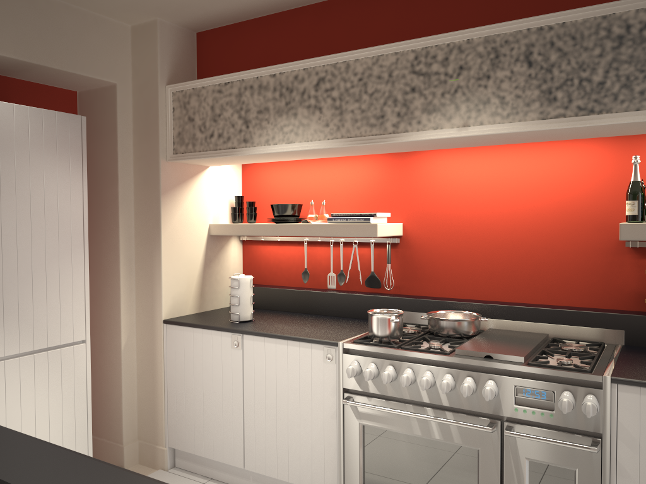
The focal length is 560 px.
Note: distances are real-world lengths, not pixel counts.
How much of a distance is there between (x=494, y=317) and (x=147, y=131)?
2.52 m

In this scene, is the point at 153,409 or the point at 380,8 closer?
the point at 380,8

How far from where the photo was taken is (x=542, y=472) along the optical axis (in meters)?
2.49

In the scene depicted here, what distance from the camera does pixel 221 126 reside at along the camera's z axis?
350cm

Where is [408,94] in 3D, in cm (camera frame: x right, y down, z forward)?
(43, -73, 284)

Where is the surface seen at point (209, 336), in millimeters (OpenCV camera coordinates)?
(-713, 614, 3521)

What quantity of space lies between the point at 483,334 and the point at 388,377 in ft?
2.07

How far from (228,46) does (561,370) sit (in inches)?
113

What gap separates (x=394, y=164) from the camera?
12.2 ft

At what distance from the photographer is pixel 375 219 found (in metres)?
3.50

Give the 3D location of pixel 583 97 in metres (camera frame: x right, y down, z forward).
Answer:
(1.12, -0.61, 2.41)

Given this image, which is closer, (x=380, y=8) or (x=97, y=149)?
(x=380, y=8)

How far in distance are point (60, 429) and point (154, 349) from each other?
83cm

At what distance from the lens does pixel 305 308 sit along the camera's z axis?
3953 millimetres

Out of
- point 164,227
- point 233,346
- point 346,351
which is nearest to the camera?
point 346,351

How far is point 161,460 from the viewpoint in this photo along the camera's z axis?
3764mm

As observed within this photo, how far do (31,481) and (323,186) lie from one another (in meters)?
2.89

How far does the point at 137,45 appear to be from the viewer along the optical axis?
3780 millimetres

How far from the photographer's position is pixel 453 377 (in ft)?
8.78

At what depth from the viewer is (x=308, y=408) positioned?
314cm

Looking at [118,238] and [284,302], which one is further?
[284,302]

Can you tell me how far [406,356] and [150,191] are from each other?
80.5 inches

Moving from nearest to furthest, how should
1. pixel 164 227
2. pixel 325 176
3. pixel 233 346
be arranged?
pixel 233 346
pixel 164 227
pixel 325 176
